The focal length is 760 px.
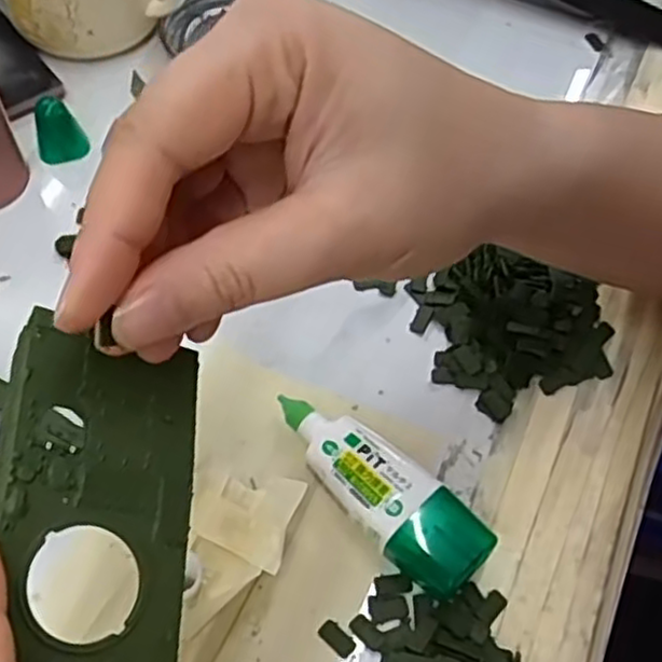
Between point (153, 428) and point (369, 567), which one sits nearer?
point (153, 428)

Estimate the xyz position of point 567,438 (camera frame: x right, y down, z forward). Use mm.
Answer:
(98, 45, 311)

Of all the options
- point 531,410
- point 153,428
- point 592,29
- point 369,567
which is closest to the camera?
point 153,428

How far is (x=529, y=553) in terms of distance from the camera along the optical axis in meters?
0.287

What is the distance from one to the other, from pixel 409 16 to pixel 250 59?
341mm

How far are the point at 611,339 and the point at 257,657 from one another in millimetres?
200

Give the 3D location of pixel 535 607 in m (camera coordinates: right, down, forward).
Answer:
(0.077, 0.104, 0.276)

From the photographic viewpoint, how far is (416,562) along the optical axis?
267mm

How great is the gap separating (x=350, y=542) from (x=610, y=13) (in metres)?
0.347

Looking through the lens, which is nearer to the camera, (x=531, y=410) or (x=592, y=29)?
(x=531, y=410)

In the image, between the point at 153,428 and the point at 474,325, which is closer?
the point at 153,428

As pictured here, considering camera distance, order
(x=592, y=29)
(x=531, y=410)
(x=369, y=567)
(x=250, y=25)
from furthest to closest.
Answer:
(x=592, y=29)
(x=531, y=410)
(x=369, y=567)
(x=250, y=25)

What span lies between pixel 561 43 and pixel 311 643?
36.4cm

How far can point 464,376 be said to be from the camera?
0.324 m

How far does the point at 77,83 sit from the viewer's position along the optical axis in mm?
413

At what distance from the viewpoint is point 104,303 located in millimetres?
165

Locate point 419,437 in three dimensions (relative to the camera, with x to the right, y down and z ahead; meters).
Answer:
(0.037, 0.045, 0.314)

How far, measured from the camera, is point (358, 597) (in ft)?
0.906

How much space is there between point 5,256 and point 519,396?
0.798 ft

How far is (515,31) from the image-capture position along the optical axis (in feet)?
1.500

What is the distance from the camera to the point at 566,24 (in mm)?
455

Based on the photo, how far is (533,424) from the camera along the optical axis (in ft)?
1.032

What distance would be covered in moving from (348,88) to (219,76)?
0.095 ft
